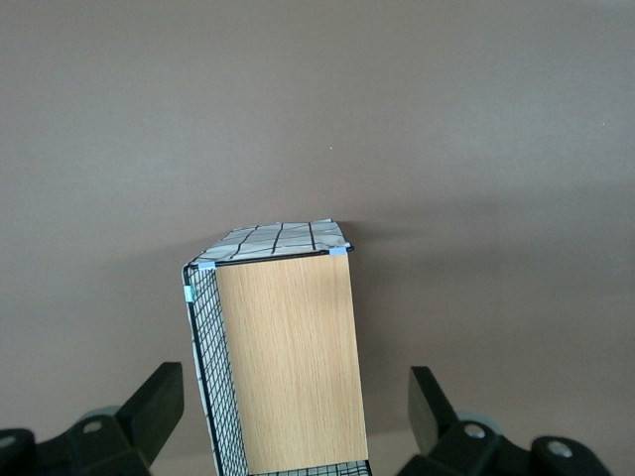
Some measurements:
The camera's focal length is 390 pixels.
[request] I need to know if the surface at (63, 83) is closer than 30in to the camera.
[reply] Yes
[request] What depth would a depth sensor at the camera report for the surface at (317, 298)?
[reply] Approximately 15in
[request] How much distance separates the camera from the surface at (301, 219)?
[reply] Approximately 22in
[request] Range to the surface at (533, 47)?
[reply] Approximately 21in
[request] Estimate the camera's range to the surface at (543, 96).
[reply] Approximately 21in
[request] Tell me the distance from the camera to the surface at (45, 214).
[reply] Approximately 21in
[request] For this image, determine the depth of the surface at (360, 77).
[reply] Approximately 21in
